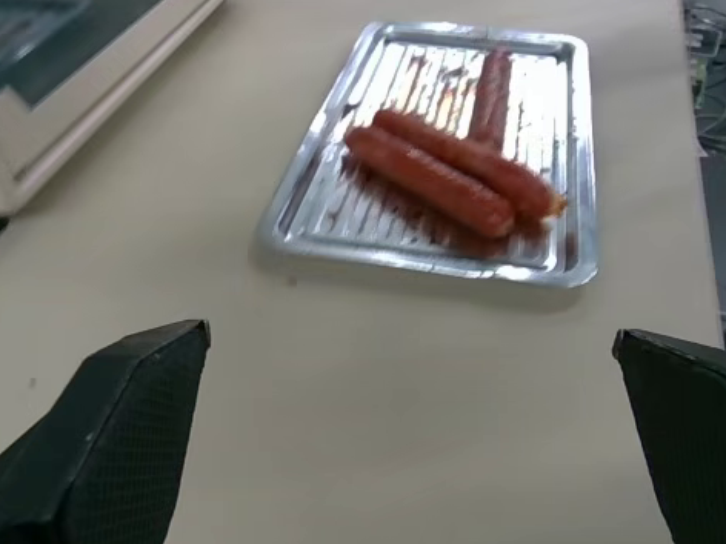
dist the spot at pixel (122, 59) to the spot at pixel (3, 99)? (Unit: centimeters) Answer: About 9.3 centimeters.
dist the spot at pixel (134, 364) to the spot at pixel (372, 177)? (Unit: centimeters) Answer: About 26.5 centimeters.
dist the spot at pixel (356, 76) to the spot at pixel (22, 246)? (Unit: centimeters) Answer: About 22.8 centimeters.
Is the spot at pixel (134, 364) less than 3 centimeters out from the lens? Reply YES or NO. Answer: NO
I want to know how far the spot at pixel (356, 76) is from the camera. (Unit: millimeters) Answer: The camera is 410 millimeters from the spot at pixel (356, 76).
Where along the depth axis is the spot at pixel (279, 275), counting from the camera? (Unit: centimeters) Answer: About 28.5 centimeters.
